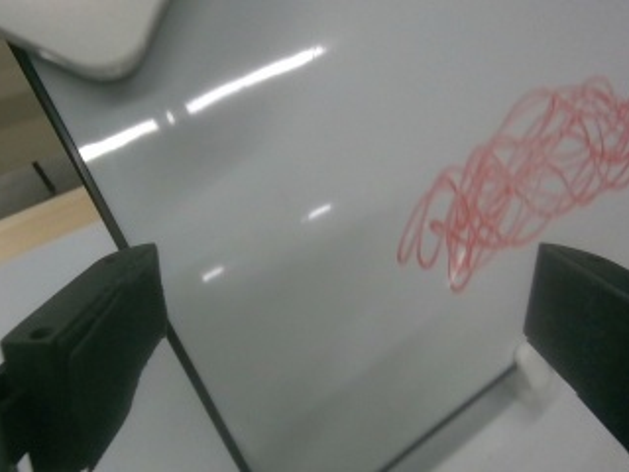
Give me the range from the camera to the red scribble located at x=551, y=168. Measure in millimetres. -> Measured from the camera, the red scribble located at x=551, y=168 is 208 millimetres away.
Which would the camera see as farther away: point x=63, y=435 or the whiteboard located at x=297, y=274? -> Checking point x=63, y=435 against the whiteboard located at x=297, y=274, the farther from the camera turns out to be the whiteboard located at x=297, y=274.
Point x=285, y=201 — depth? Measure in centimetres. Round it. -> Measured from the camera, point x=285, y=201 is 16 centimetres away.
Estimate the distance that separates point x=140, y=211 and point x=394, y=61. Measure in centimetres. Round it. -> The distance of point x=140, y=211 from point x=394, y=61 is about 12 centimetres.
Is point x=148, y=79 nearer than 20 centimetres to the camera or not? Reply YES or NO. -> YES
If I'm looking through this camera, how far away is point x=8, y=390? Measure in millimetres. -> Point x=8, y=390 has a depth from the camera of 59 millimetres.
